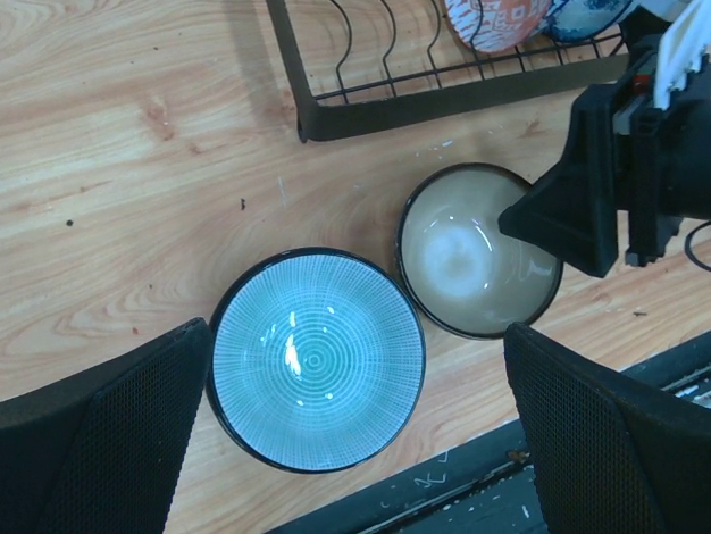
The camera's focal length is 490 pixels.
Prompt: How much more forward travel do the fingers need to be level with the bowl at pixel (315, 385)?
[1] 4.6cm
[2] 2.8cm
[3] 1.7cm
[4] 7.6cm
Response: 1

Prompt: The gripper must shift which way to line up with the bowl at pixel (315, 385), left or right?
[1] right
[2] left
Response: 2

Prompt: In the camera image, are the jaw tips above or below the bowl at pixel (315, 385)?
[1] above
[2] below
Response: 1

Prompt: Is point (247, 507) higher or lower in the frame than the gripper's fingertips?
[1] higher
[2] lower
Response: 2

